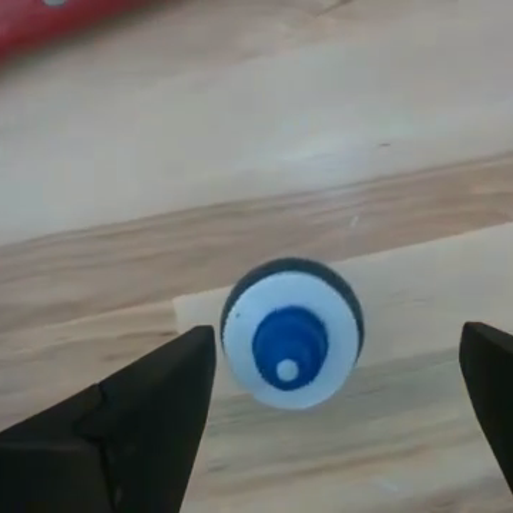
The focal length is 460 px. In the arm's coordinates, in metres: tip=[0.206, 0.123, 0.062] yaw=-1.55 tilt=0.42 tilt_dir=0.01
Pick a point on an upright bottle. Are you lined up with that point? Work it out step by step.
Upright bottle: pixel (292, 335)
Spot straight below the gripper: (343, 340)
Error right in the picture ≈ -0.013 m
Error up in the picture ≈ 0.002 m
Picture right, in the arm's axes = (cos(yaw), sin(yaw)) = (cos(-1.55), sin(-1.55)) = (0.021, -1.000)
Picture up, in the arm's axes = (-sin(yaw), cos(yaw)) = (1.000, 0.021)
Move = error right × picture right + error up × picture up = -0.013 × (0.021, -1.000) + 0.002 × (1.000, 0.021) = (0.002, 0.013) m
New position = tip + move = (0.206, 0.123) + (0.002, 0.013) = (0.208, 0.136) m
Distance to move = √(0.002² + 0.013²) = 0.013 m
Lined up (within 0.02 m)? 0.013 < 0.02, so yes
